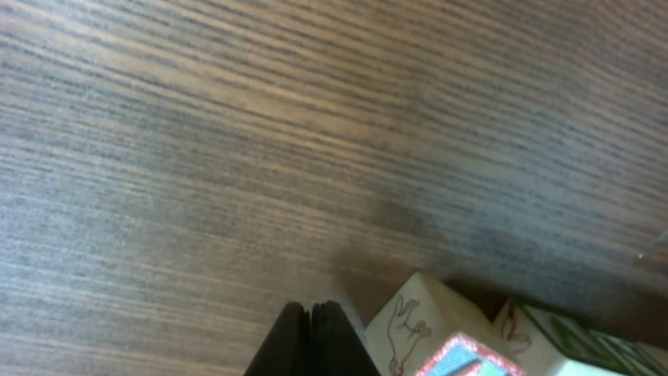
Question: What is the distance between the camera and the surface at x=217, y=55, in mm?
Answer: 103 millimetres

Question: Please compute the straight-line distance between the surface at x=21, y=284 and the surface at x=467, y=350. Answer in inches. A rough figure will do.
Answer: 5 inches

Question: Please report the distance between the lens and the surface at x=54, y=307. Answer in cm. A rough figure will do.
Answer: 12 centimetres

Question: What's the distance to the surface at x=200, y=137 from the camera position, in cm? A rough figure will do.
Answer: 11 centimetres

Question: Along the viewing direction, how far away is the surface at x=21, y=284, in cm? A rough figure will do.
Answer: 12 centimetres

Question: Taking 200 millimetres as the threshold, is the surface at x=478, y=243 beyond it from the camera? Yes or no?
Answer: no

